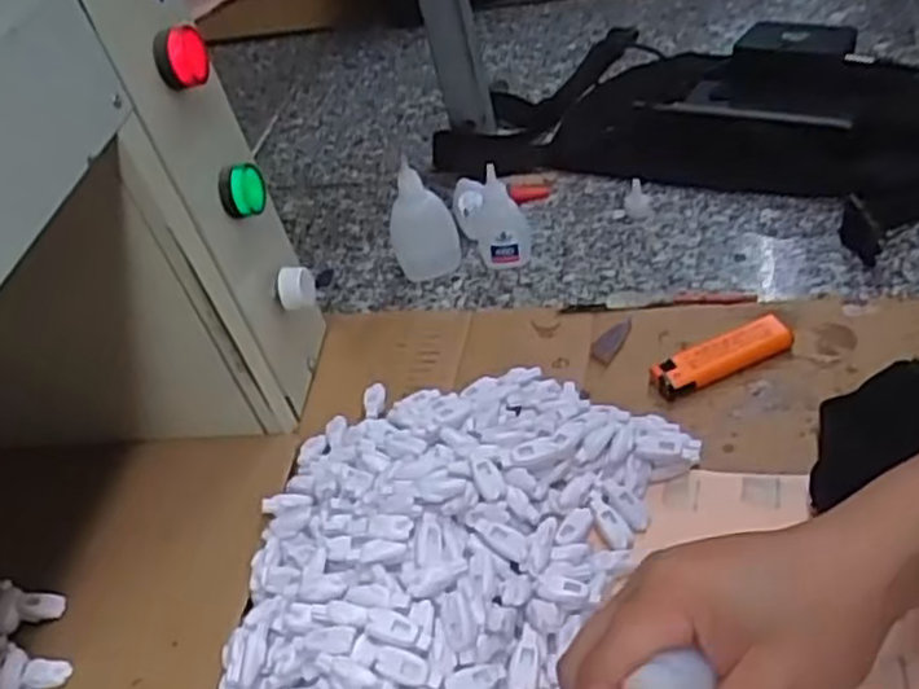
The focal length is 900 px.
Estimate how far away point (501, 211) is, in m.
0.608
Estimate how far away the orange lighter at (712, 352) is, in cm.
51.0
